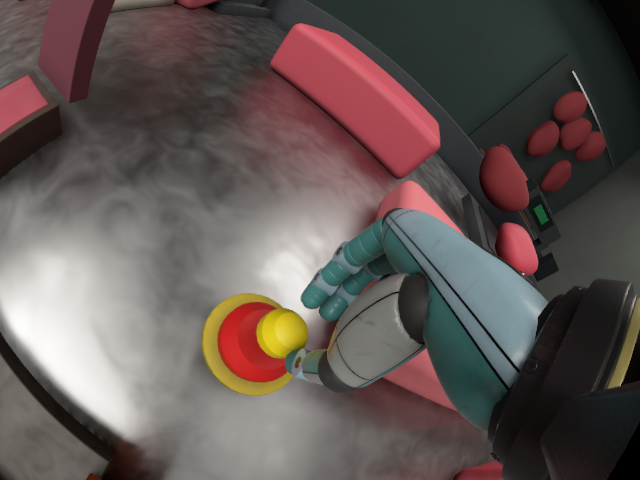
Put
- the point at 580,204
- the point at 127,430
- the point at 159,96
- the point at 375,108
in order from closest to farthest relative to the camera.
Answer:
the point at 127,430 → the point at 159,96 → the point at 375,108 → the point at 580,204

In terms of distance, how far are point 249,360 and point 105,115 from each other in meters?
0.380

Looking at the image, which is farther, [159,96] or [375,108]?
[375,108]

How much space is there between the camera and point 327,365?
109 millimetres

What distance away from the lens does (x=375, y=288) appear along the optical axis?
94 millimetres

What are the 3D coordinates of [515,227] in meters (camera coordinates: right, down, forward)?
(0.523, -0.033, 0.534)

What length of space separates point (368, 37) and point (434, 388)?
10.269ft

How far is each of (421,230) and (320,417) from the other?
9.60 inches

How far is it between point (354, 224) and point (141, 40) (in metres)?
0.646

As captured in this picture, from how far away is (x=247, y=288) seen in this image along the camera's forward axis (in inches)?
10.47

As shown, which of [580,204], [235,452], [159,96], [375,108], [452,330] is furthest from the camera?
[580,204]

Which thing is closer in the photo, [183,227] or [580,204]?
[183,227]

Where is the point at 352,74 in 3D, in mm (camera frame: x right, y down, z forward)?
(75, -380, 491)

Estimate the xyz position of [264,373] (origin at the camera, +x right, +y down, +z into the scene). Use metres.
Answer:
(-0.049, 0.117, 0.197)

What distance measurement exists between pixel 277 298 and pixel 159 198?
0.182 m

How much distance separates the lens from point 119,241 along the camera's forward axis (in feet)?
0.660

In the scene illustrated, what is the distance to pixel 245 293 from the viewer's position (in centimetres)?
25.4

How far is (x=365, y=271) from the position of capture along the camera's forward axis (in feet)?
0.654

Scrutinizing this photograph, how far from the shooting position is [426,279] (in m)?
0.085

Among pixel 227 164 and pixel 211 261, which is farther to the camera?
pixel 227 164

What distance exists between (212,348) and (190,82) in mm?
456

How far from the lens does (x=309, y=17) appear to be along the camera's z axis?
0.860 metres

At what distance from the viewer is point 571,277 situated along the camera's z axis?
185.4cm
